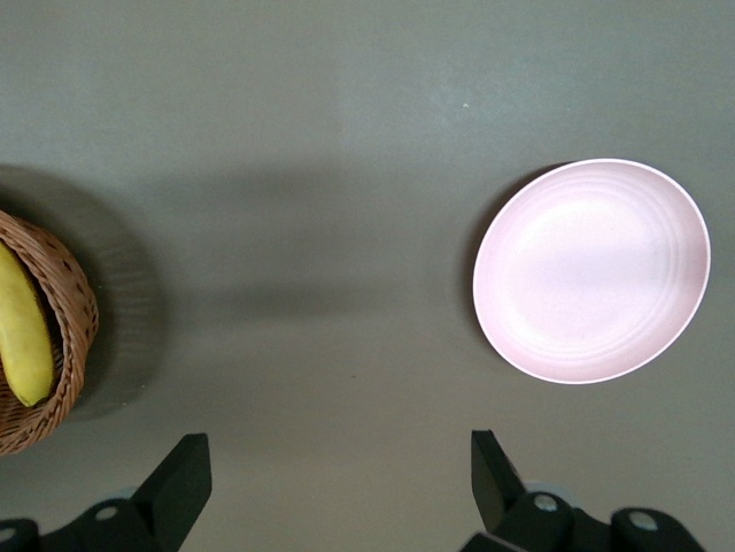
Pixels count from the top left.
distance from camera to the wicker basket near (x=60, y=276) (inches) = 13.2
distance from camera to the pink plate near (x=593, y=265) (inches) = 15.3
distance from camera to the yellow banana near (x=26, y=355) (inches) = 14.2
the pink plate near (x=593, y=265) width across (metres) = 0.201
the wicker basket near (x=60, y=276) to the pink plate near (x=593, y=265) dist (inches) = 17.2
